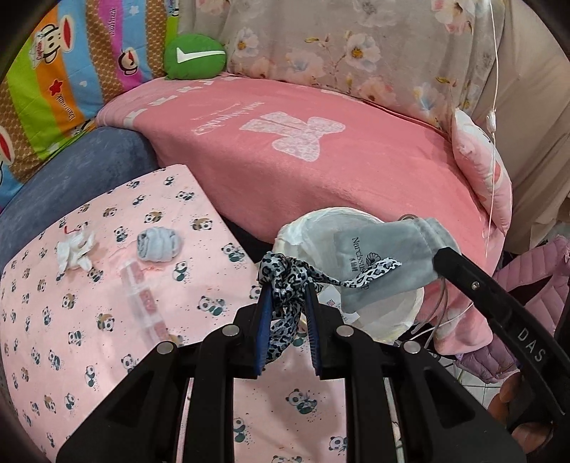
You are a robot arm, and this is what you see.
Query: Camera-to-blanket-covered bed at [356, 170] range? I need it in metres.
Result: 0.437 m
Query: Compute the depth of point [161, 149] in camera coordinates. I need it in metres.
Result: 0.553 m
Query: Which of the rolled sock at [159, 245] or point [444, 97] is the shorter distance from the camera?
Result: The rolled sock at [159, 245]
Query: Next, the distance between point [123, 335] and the plastic strip at [144, 302]. I need it in metres.
Result: 0.059 m
